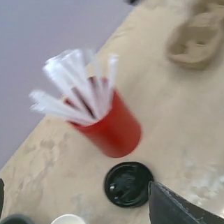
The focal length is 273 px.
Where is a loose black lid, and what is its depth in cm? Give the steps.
Position in the image: (128, 183)
Opposite edges: (128, 162), (128, 207)
Size in pixels = 207 - 162 = 45 px
Physical size ≈ 8.7 cm
Depth = focal length * physical size / size in pixels = 273 * 8.7 / 45 = 52.8 cm
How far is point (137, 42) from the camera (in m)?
0.700
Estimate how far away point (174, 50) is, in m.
0.579
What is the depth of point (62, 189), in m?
0.621
